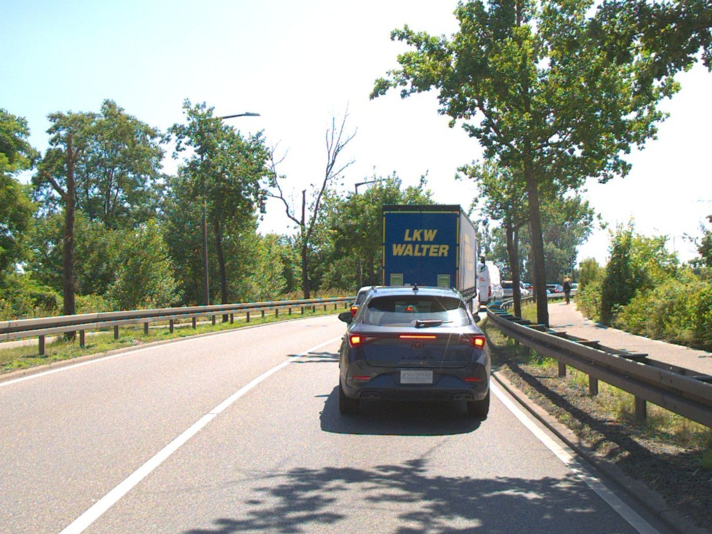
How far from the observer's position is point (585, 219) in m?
30.5

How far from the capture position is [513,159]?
18642 mm

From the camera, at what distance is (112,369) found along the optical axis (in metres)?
14.5

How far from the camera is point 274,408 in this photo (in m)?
10.1

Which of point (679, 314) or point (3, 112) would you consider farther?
point (3, 112)

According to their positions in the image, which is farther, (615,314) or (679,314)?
(615,314)

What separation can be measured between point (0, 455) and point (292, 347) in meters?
12.8

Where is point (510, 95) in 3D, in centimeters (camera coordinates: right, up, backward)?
(331, 351, -1812)

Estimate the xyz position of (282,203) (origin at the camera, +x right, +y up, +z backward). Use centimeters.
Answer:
(-369, 302, -4246)

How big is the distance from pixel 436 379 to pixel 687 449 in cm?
267

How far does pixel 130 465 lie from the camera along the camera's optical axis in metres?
7.14

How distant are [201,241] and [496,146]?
2669 cm

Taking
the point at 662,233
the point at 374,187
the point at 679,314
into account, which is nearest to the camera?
the point at 679,314

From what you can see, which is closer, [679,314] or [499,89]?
[499,89]

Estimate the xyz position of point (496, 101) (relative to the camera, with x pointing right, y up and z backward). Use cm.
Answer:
(334, 376, -2013)

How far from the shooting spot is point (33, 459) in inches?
284

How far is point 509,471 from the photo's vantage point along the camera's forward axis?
680 cm

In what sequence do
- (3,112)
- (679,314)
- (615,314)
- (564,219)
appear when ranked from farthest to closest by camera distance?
(3,112) → (564,219) → (615,314) → (679,314)

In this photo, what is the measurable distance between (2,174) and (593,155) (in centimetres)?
2599

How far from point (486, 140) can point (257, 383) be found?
30.9 ft

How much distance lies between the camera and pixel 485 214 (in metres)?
30.4

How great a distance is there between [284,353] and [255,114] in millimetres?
21881

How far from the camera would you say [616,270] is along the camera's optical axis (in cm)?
2748
